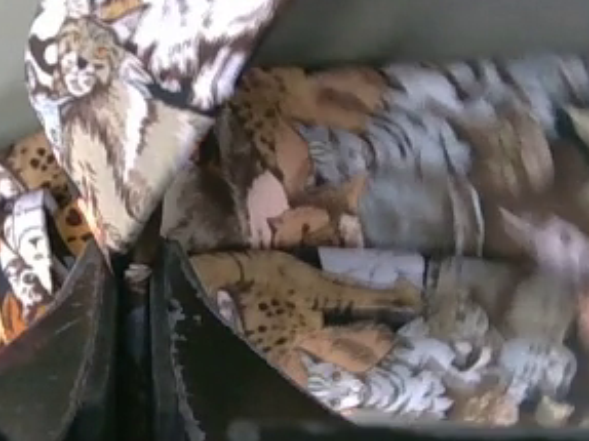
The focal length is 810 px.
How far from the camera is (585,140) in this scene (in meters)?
0.138

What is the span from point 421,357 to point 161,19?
77 mm

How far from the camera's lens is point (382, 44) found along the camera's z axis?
0.136 meters

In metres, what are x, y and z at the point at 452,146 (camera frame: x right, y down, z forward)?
(0.026, -0.013, 0.141)

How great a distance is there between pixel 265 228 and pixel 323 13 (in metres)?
0.039

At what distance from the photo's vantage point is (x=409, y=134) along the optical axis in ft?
0.464

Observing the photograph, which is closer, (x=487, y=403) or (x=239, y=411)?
(x=239, y=411)

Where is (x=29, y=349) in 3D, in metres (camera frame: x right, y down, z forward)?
(-0.031, 0.015, 0.092)

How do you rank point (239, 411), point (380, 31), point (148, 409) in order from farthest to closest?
1. point (380, 31)
2. point (148, 409)
3. point (239, 411)

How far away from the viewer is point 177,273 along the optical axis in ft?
0.406

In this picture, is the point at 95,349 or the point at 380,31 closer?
the point at 95,349

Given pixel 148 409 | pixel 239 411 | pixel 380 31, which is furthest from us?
pixel 380 31

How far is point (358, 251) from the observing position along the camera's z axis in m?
0.146

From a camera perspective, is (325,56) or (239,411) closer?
(239,411)

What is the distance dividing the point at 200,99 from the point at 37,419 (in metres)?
0.060

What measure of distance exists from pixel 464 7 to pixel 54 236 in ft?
0.308

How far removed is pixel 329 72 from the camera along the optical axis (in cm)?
14.1

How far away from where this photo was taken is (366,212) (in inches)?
5.70

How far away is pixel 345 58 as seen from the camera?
13.9 centimetres

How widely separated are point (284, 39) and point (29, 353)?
0.242ft

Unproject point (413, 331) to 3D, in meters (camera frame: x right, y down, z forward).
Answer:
(0.020, 0.019, 0.150)

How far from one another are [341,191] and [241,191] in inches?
0.69

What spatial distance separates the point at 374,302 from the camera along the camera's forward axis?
14.8cm
